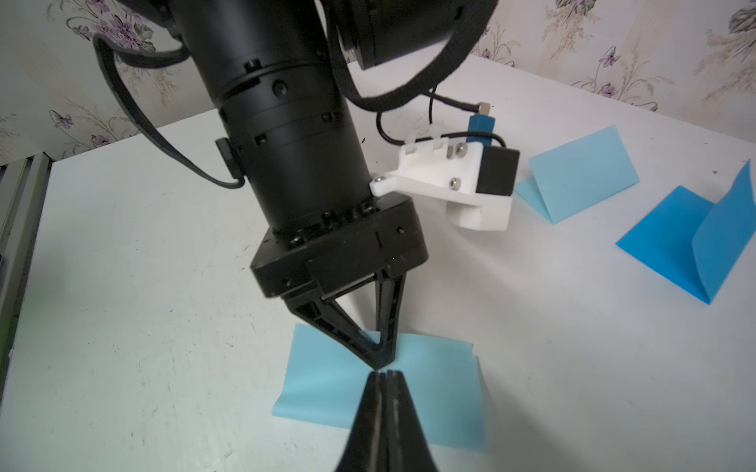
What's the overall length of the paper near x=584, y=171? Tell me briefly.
That's around 11.8 cm.
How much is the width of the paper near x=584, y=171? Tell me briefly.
The paper near x=584, y=171: about 6.2 cm.
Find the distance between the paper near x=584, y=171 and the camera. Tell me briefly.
Its depth is about 25.9 cm.
